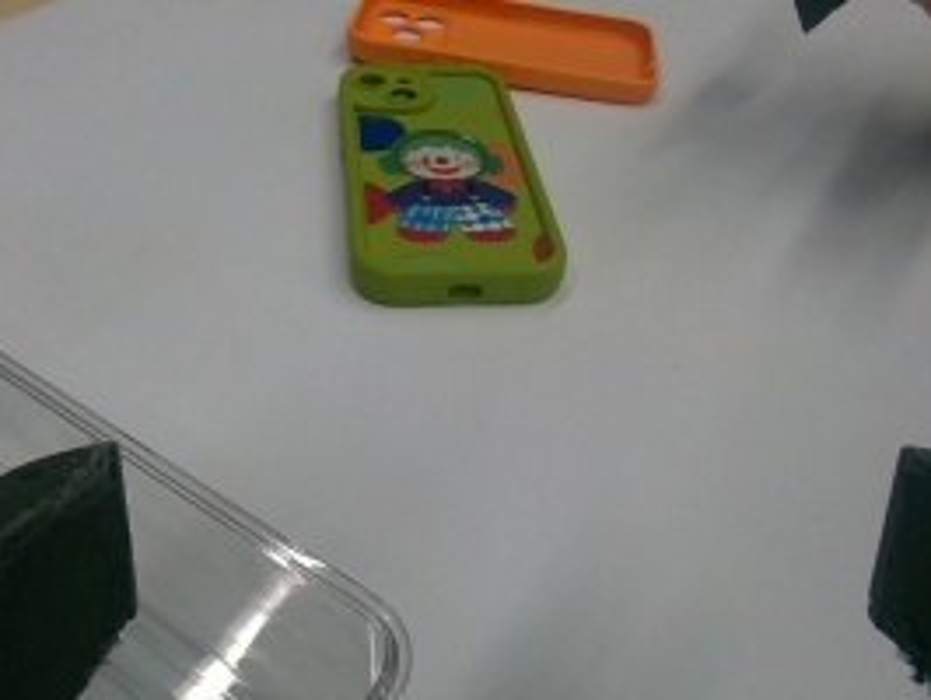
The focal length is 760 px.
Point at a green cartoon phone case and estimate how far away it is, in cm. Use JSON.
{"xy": [456, 239], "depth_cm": 26.7}
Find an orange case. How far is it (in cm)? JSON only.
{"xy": [561, 50], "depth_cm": 39.3}
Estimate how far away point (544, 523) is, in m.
0.209
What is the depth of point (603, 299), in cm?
27.1
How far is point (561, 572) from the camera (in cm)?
20.0
